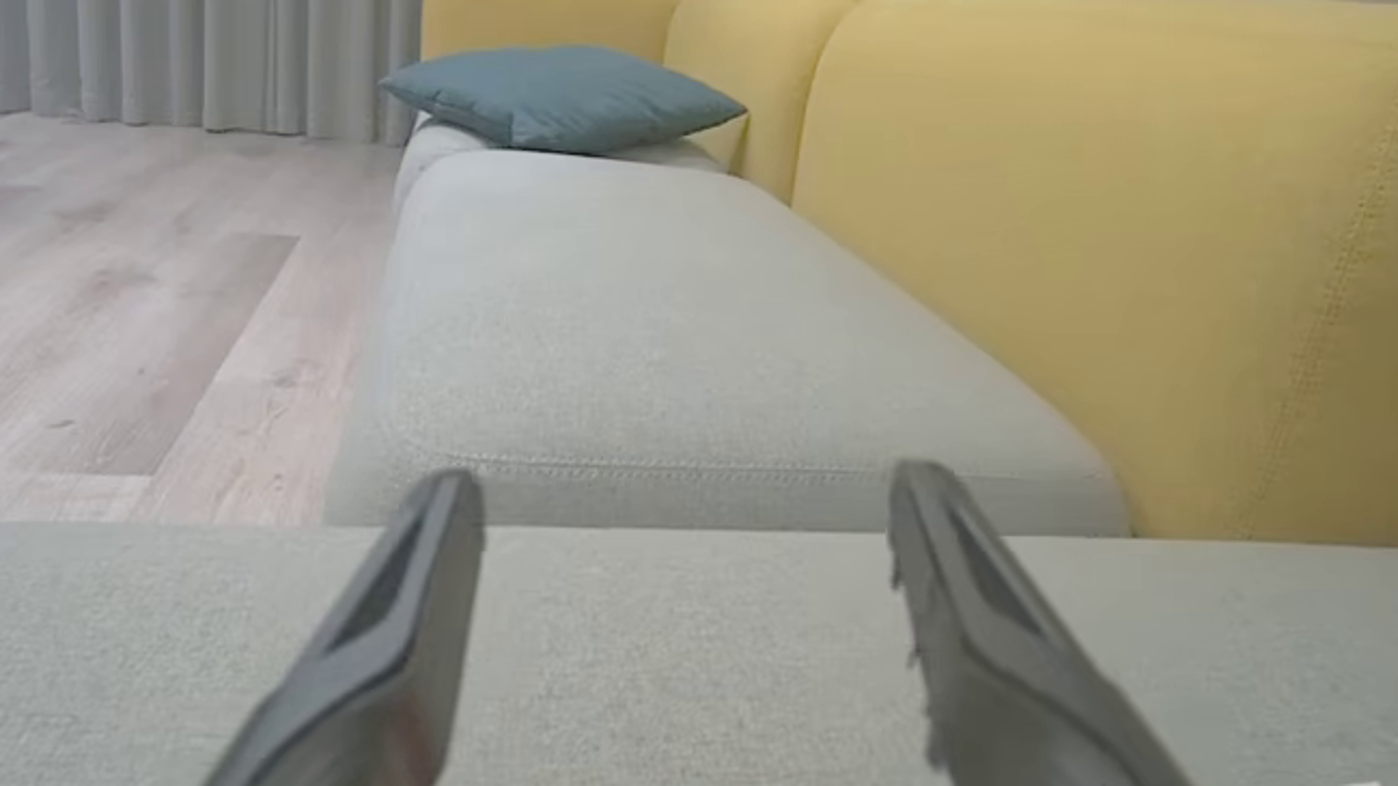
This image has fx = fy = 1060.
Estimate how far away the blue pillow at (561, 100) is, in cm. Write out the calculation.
Real span ≈ 58.3 cm
Opposite edges: (401, 100), (733, 100)
Apparent span = 733 − 401 = 332 px
Depth = focal length × real span / apparent span = 1060 × 58.3 / 332 = 186.1 cm
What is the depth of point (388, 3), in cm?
350.2
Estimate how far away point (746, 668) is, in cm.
39.8
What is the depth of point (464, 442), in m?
0.67
